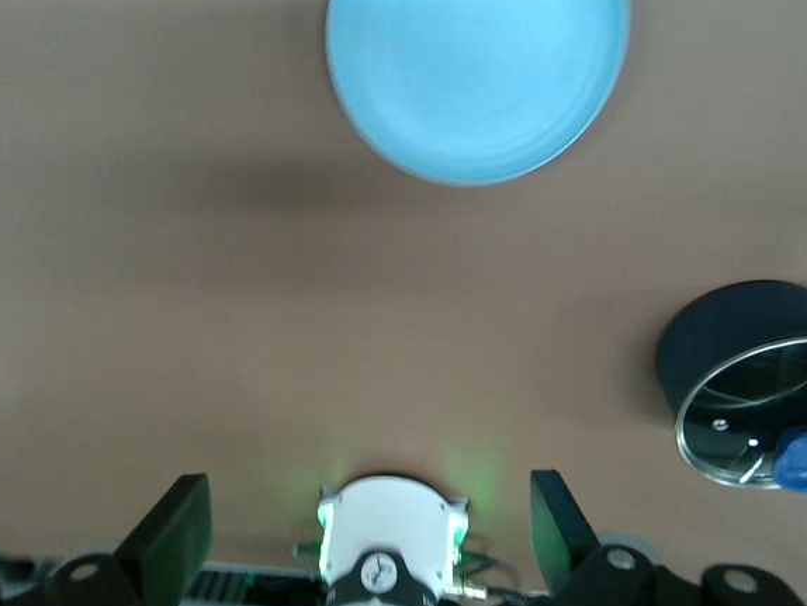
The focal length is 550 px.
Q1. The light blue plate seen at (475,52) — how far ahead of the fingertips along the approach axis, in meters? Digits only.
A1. 0.249

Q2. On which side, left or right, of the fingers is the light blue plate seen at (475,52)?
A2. right

